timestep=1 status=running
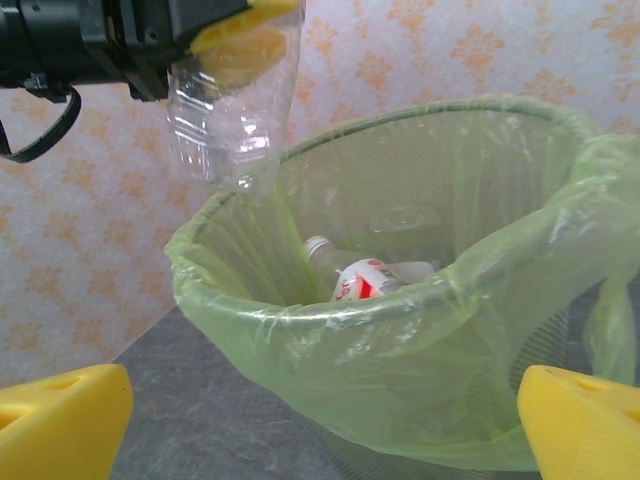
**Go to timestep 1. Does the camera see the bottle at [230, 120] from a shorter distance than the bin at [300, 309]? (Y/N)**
N

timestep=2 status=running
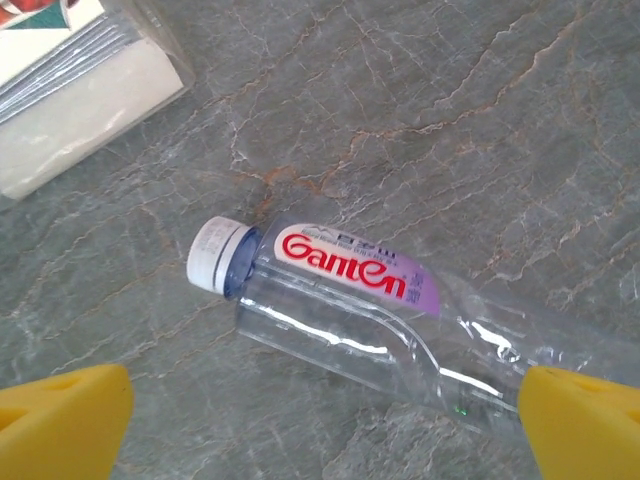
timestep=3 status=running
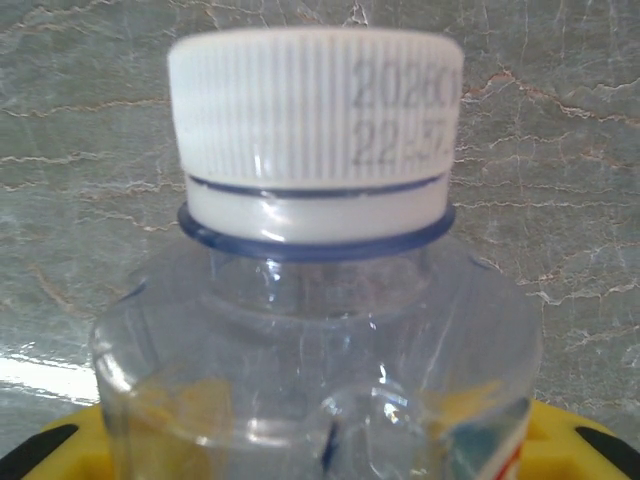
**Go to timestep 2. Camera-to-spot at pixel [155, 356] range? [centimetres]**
19.6cm

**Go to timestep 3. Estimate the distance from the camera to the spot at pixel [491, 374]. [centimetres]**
18.0cm

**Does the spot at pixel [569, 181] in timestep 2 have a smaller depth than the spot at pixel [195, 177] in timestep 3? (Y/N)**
N

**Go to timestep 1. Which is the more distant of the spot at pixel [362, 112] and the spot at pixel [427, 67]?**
The spot at pixel [362, 112]

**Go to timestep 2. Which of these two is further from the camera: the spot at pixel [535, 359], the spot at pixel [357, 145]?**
The spot at pixel [357, 145]

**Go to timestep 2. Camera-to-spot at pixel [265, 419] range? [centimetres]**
18.9cm

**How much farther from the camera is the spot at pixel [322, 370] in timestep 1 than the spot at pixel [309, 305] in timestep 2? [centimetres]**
2.3cm

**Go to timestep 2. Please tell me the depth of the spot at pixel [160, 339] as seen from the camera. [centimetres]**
19.7cm

